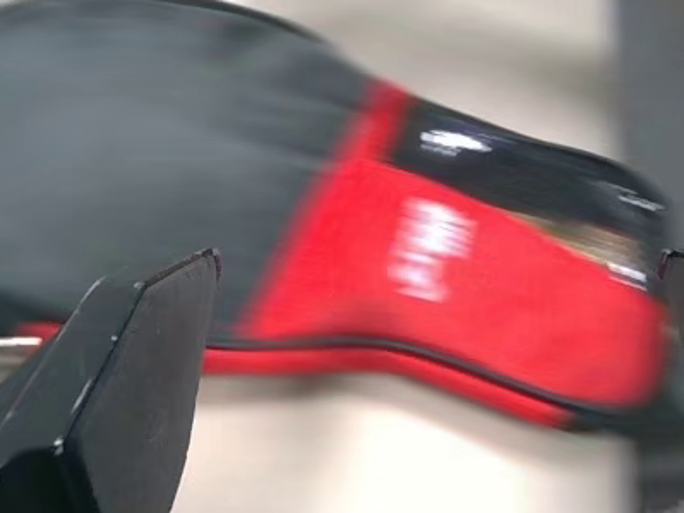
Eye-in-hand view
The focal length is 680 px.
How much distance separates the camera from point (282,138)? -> roughly 24.5 centimeters
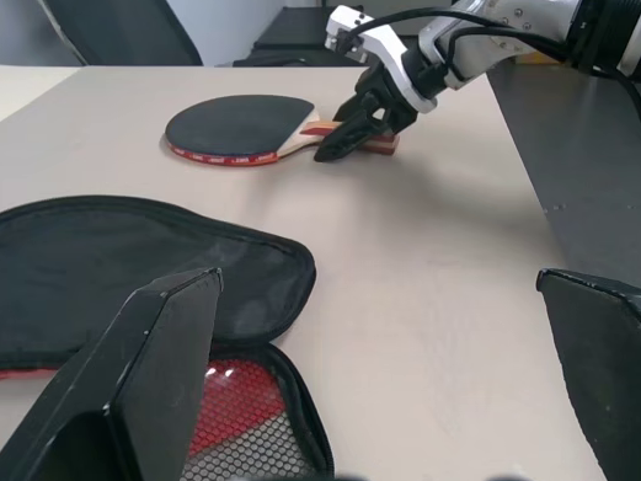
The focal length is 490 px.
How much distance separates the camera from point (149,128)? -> roughly 58.6 centimeters
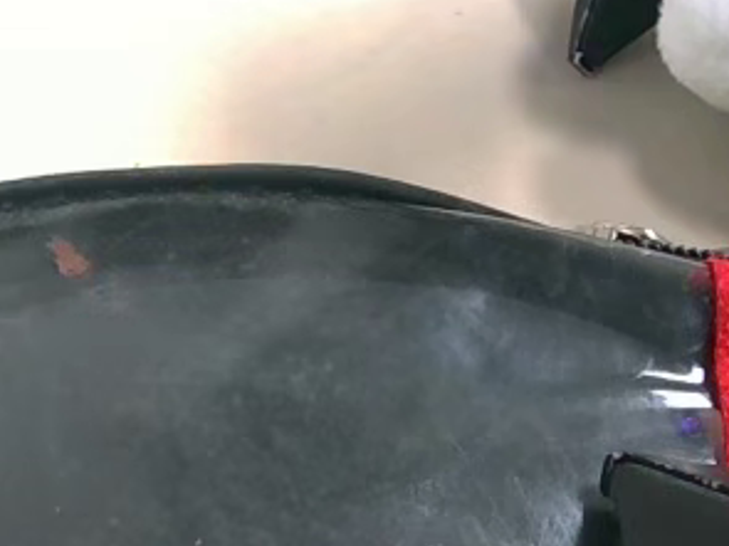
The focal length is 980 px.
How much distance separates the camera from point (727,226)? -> roughly 16.8 centimeters
